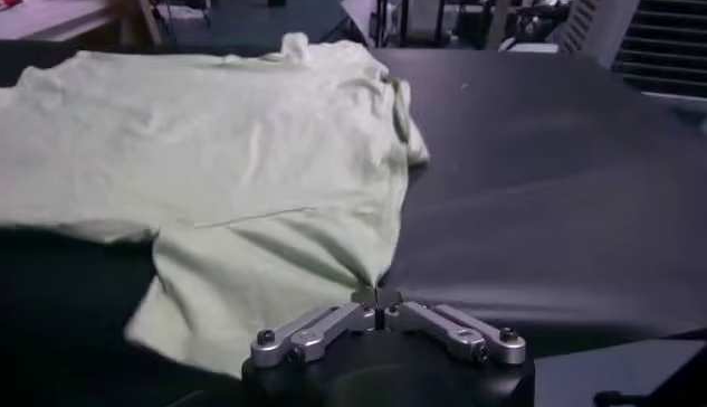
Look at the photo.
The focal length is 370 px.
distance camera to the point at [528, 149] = 43.4cm
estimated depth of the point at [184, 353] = 23.2cm
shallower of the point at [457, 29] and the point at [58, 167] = The point at [58, 167]
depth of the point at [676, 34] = 97.4cm
